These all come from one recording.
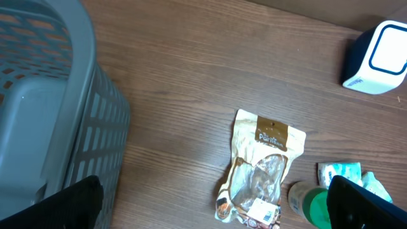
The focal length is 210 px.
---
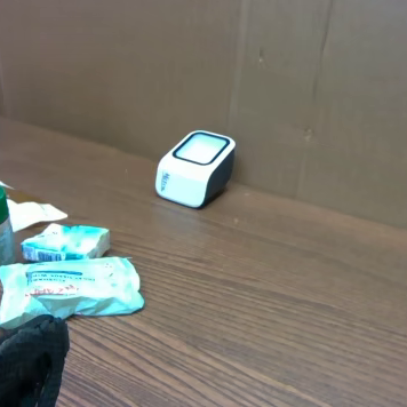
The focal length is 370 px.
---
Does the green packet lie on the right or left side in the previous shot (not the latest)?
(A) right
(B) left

(A) right

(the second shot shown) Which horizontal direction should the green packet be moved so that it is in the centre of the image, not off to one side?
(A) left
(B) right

(B) right

